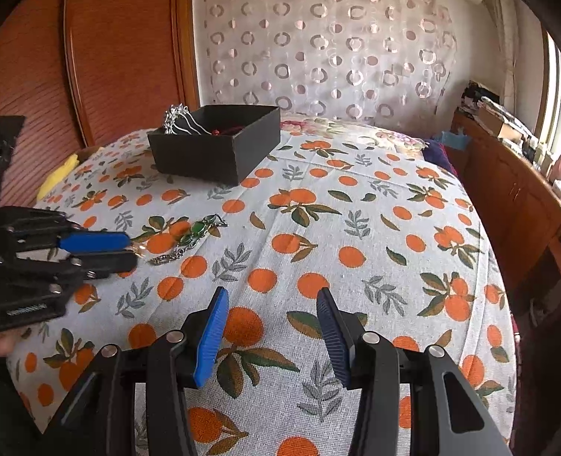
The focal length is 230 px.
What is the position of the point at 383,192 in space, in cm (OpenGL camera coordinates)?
(11.4, 4.0, -23.5)

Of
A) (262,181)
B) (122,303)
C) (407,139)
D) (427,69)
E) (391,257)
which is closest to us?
(122,303)

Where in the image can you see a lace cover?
[330,52]

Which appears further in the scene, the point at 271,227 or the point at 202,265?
the point at 271,227

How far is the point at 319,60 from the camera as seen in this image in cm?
157.5

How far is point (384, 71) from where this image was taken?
1.458m

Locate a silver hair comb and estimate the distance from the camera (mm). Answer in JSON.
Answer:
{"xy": [175, 115], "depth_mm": 256}

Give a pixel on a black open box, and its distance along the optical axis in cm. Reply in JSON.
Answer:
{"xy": [214, 160], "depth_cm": 22.2}

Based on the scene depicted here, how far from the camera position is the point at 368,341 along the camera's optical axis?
0.071 meters

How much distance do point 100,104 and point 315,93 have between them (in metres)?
1.719

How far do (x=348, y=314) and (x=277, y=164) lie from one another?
8.62 inches

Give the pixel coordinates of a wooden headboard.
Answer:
(118,59)

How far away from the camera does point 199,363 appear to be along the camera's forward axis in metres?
0.063

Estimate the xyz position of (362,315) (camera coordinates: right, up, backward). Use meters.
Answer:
(0.053, -0.055, -0.133)

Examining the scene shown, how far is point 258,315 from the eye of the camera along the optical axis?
0.134 meters

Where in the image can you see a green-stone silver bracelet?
(196,230)

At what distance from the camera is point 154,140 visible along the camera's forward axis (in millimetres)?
229

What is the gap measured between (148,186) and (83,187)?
0.151 meters

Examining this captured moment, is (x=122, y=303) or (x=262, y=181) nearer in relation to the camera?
(x=122, y=303)

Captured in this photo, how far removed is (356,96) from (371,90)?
0.495 ft

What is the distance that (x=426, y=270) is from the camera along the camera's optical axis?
0.514 feet

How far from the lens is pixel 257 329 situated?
0.416 ft
